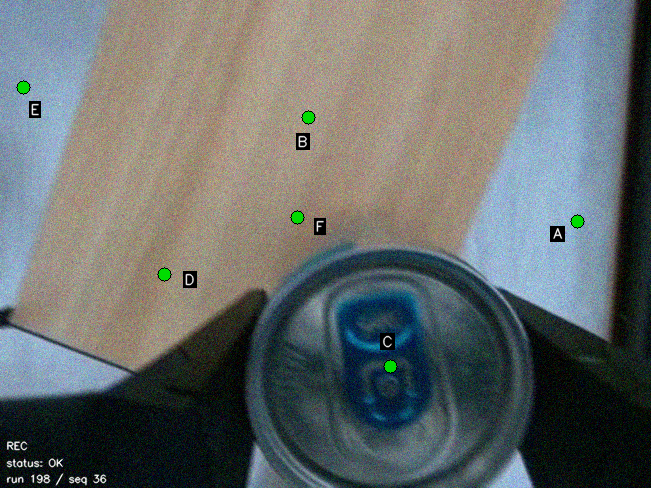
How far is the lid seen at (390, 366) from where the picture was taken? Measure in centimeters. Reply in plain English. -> Along the camera's viewing axis, the lid seen at (390, 366) is 7.8 cm out.
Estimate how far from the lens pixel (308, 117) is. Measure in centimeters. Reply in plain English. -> From the viewpoint of this photo, pixel (308, 117) is 20.8 cm away.
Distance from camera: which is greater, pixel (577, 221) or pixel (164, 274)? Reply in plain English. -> Of the pair pixel (577, 221) and pixel (164, 274), the one farther out is pixel (577, 221).
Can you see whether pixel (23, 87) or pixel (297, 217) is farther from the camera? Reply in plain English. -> In terms of distance to the camera, between pixel (23, 87) and pixel (297, 217) the larger belongs to pixel (23, 87).
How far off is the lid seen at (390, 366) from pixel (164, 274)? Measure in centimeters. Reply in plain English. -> Going straight from pixel (164, 274) to the lid seen at (390, 366) covers 16.5 cm.
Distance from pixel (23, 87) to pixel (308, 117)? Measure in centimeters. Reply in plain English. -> Measured in 3D, the distance from pixel (308, 117) to pixel (23, 87) is 17.8 cm.
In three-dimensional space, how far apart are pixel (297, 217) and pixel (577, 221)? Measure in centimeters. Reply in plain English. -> The vector from pixel (297, 217) to pixel (577, 221) has a length of 16.7 cm.
